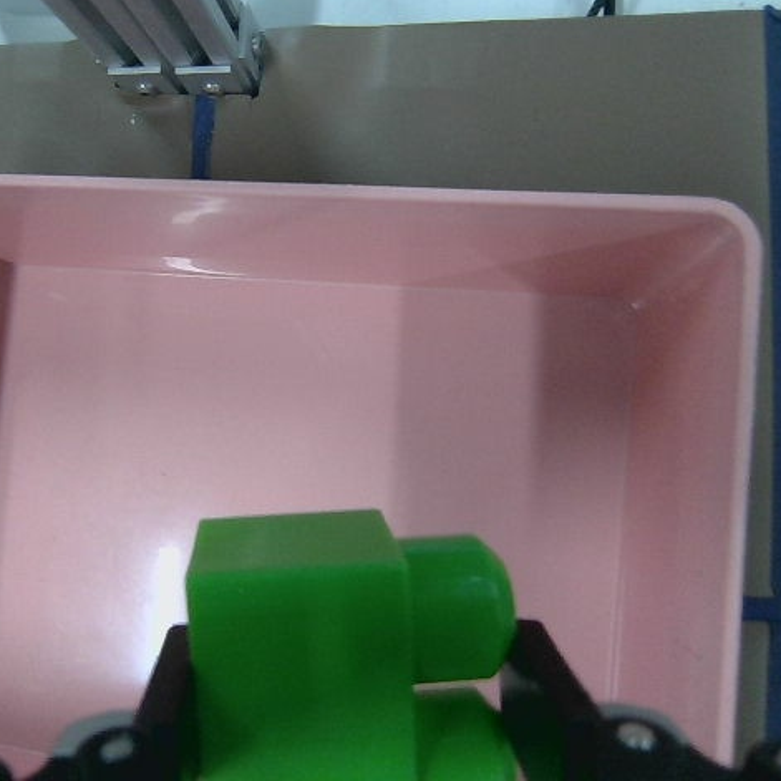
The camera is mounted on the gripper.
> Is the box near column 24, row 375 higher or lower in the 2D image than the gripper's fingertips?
higher
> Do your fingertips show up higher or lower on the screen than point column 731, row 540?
lower
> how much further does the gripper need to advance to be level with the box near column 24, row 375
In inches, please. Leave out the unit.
8.0
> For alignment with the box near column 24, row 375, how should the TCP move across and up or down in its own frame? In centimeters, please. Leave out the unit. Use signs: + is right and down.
-13.8, -3.9
